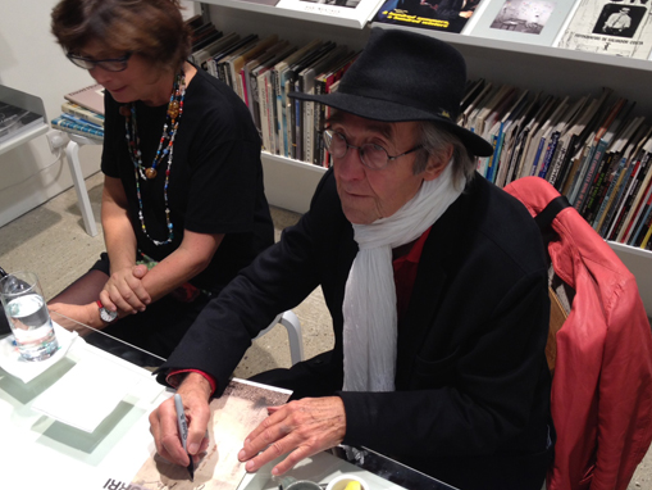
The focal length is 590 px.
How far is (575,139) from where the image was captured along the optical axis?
6.41 feet

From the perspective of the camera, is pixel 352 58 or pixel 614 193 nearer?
pixel 614 193

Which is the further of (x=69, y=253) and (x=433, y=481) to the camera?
(x=69, y=253)

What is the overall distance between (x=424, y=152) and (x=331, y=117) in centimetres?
17

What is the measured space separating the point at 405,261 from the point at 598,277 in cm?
35

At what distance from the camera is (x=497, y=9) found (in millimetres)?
1943

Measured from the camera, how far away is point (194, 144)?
1457 mm

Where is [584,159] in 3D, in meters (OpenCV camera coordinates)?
(0.86, -0.28, 1.96)

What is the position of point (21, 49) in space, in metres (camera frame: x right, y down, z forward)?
(-1.41, -0.90, 2.74)

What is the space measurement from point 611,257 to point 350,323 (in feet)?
1.68

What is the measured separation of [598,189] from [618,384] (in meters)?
1.12

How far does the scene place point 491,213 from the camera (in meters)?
1.06

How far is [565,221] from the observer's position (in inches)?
44.5

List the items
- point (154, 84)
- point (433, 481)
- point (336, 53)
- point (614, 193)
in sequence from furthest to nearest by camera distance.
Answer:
point (336, 53), point (614, 193), point (154, 84), point (433, 481)

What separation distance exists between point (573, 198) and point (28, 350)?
1.74m

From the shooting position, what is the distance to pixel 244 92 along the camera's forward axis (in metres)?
2.50

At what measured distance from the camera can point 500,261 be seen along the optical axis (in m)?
1.02

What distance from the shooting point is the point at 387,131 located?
95 centimetres

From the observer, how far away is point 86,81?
3.10 metres

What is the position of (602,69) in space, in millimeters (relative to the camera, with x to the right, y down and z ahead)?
(965, -610, 2063)

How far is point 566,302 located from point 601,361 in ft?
0.50

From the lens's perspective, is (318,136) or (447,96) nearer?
(447,96)

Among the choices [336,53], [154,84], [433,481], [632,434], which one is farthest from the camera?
[336,53]
